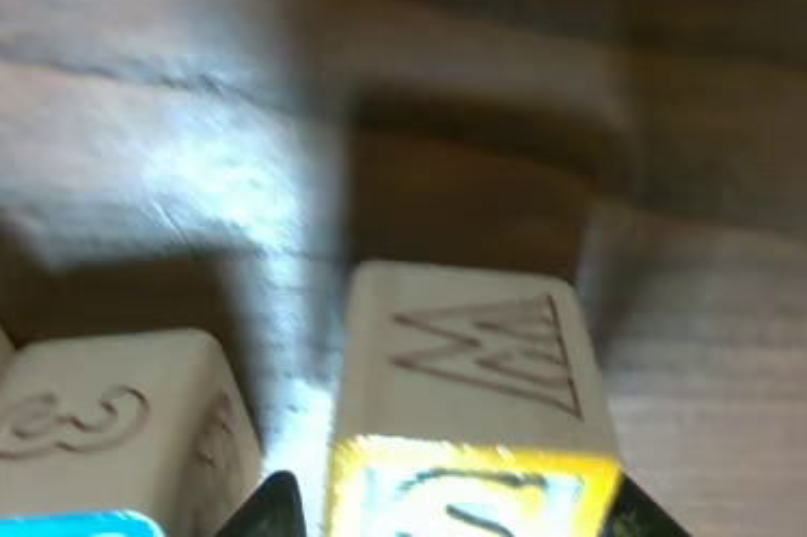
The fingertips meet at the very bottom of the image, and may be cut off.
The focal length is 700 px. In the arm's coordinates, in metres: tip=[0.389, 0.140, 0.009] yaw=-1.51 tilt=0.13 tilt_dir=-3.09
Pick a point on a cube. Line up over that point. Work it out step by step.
Cube: at (475, 471)
Where the gripper would land: (421, 523)
Gap right in the picture ≈ 0.006 m
Gap up in the picture ≈ 0.025 m
Picture right, in the arm's axes = (cos(yaw), sin(yaw)) = (cos(-1.51), sin(-1.51)) = (0.061, -0.998)
Picture up, in the arm's axes = (-sin(yaw), cos(yaw)) = (0.998, 0.061)
Move = gap right · picture right + gap up · picture up = 0.006 · (0.061, -0.998) + 0.025 · (0.998, 0.061) = (0.025, -0.004) m
Goal = tip + move = (0.389, 0.140) + (0.025, -0.004) = (0.414, 0.136) m
Distance to move = √(0.025² + (-0.004)²) = 0.025 m
Lined up before the move (within 0.02 m)? 0.025 ≥ 0.02, so no
